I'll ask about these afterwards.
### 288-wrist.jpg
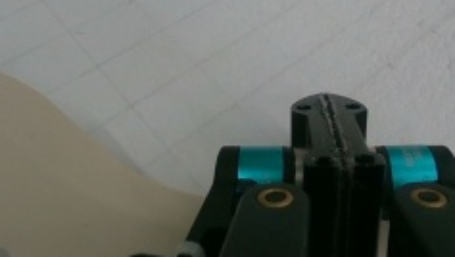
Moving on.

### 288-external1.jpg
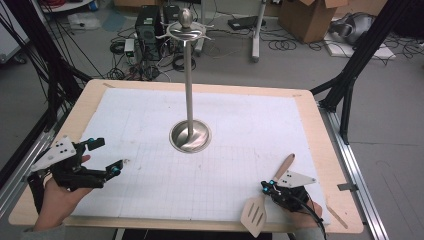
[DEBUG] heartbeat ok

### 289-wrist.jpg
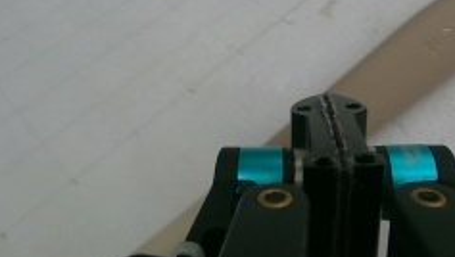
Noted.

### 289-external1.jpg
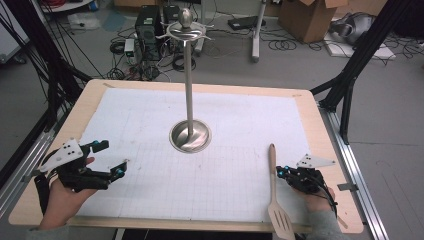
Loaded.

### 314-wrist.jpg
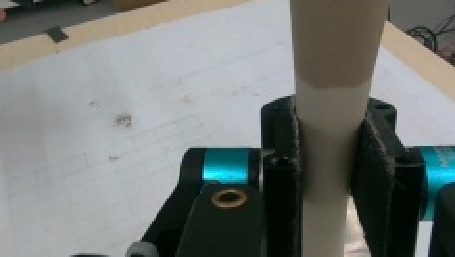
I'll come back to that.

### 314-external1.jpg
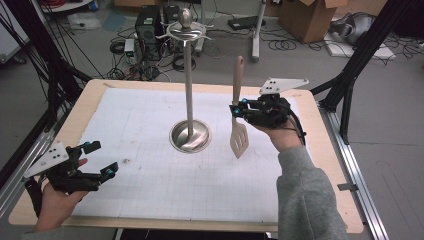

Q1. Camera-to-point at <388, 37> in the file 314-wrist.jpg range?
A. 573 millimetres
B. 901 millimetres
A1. A

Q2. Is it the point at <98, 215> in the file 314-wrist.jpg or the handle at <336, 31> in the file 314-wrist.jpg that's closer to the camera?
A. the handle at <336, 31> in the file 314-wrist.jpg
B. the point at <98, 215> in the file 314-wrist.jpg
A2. A

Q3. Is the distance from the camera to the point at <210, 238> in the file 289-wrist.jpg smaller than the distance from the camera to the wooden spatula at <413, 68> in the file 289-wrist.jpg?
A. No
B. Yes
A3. B

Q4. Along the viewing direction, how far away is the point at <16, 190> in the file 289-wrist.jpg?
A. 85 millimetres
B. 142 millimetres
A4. B

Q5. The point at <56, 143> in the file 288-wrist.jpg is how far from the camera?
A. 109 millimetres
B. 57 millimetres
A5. A

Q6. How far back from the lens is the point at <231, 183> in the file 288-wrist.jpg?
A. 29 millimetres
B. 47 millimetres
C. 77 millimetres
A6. C

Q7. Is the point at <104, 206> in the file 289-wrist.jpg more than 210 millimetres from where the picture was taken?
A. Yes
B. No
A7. B

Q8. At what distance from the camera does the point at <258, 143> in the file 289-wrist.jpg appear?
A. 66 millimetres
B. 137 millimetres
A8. B

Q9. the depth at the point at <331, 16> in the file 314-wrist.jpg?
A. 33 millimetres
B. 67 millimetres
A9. B

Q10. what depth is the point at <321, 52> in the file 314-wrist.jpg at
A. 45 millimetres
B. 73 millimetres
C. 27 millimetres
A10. B

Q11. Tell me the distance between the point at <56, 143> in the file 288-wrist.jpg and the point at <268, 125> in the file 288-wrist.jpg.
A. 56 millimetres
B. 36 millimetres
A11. A

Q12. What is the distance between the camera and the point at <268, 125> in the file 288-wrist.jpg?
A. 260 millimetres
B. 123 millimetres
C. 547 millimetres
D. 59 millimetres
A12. B

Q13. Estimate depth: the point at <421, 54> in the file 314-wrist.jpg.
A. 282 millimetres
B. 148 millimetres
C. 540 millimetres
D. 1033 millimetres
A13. C

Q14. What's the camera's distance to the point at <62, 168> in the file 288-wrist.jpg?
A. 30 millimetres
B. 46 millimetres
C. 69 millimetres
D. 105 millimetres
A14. D

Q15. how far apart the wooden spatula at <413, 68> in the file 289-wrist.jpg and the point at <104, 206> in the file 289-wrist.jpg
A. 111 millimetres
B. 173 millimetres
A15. A

